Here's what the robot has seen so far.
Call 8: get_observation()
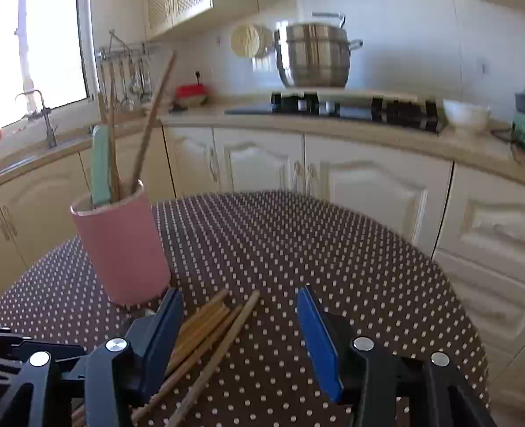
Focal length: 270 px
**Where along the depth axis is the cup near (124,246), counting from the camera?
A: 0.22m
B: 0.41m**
A

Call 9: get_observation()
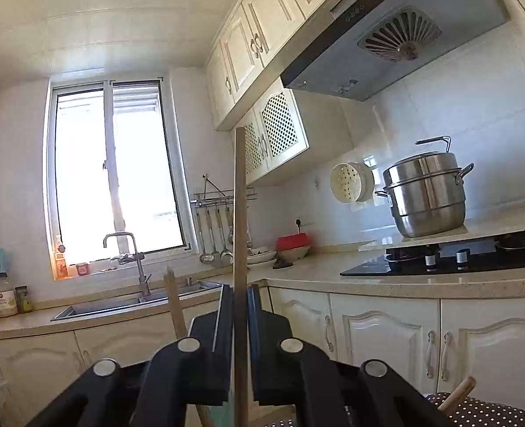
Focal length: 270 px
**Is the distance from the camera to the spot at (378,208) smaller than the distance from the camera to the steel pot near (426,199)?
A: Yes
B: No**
B

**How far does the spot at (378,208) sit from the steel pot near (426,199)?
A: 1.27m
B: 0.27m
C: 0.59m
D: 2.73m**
C

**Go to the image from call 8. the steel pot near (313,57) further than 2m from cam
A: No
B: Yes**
A

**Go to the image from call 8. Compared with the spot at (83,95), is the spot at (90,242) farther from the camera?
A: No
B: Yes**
A

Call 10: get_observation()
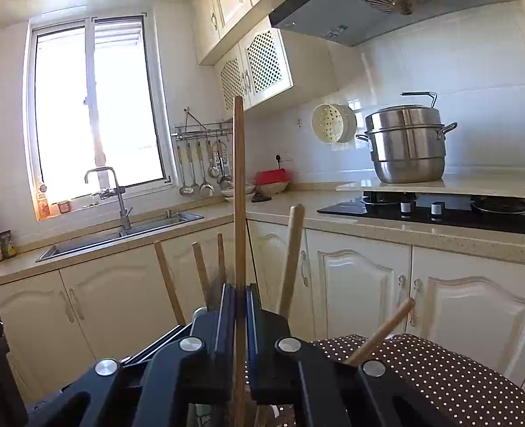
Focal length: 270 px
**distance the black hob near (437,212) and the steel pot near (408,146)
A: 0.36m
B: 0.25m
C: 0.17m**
B

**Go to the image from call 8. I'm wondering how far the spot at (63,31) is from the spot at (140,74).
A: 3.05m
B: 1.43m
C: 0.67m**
C

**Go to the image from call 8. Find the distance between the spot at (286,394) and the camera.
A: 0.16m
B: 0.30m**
A

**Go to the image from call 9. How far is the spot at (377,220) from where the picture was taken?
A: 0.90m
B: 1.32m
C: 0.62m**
B

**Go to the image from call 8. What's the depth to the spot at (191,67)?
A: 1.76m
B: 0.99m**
A

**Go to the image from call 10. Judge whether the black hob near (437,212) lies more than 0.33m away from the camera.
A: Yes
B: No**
A

